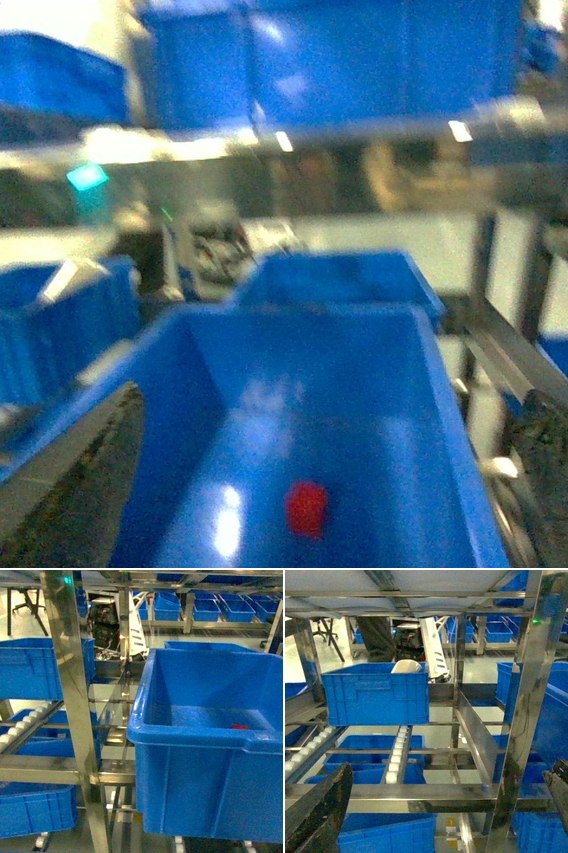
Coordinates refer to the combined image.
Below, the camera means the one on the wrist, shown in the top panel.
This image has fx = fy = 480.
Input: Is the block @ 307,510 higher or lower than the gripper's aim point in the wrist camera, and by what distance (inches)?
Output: 14.4 down
